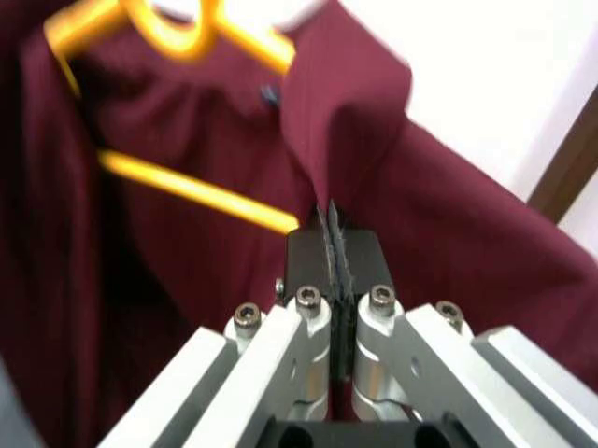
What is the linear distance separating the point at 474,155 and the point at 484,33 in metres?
0.16

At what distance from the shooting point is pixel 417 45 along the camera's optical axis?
52.0cm

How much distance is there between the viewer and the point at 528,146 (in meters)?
0.53

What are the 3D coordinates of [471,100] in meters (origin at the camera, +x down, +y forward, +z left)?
(-0.167, 0.530, -0.308)

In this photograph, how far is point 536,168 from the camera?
1.774 feet

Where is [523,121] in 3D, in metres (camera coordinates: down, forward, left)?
(-0.136, 0.518, -0.393)

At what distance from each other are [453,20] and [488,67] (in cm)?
8.5

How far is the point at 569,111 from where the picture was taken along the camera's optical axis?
492mm

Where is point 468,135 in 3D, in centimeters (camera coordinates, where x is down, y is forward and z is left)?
(-12.5, 55.5, -31.7)

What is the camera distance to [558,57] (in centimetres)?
47.0

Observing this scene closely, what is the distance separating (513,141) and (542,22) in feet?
0.47

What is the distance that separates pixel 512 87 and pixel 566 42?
0.08 metres

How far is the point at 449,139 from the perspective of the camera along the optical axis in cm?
56.5

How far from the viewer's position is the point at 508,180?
565mm

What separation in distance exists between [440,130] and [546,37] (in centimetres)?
17.5

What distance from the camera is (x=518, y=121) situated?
1.711ft

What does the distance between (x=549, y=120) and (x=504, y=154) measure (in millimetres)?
73

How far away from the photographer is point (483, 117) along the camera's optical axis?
21.04 inches
